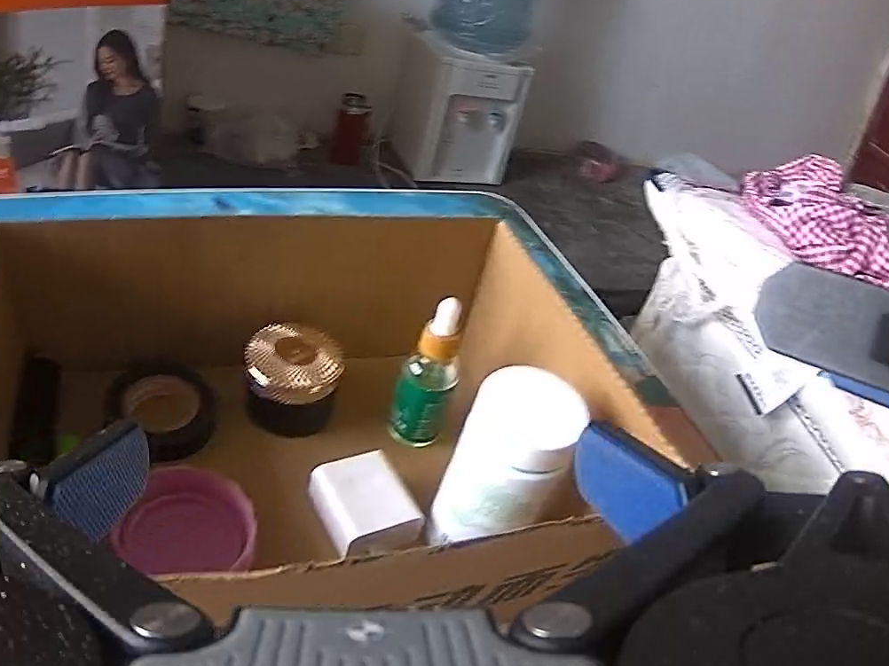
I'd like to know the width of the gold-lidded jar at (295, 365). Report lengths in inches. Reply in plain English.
It's about 2.2 in across.

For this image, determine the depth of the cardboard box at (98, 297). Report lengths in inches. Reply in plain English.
The camera is 14.8 in from the cardboard box at (98, 297).

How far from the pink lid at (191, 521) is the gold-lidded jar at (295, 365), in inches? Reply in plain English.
Roughly 4.3 in in a straight line.

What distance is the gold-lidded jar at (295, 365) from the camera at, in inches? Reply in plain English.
15.0 in from the camera.

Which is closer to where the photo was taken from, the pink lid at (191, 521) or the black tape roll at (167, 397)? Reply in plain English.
The closer one is the pink lid.

